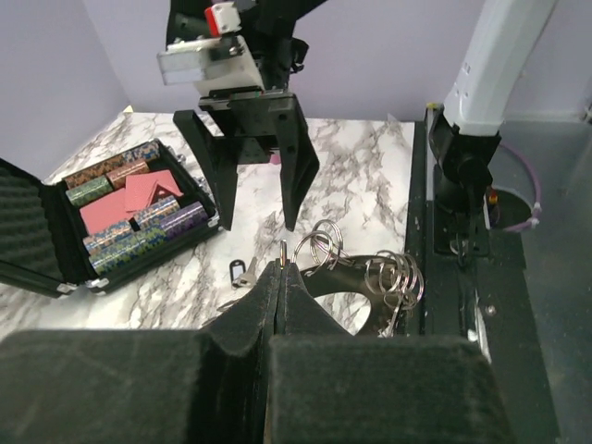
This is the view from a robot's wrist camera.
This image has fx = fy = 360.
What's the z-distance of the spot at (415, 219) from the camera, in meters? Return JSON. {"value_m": 0.547}
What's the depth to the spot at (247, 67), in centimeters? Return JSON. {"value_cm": 28.8}
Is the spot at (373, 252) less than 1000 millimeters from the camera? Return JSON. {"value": true}
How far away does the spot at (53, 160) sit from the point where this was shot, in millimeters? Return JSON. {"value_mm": 751}
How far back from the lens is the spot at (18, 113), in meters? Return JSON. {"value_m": 0.671}
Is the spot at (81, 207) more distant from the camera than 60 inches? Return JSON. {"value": false}
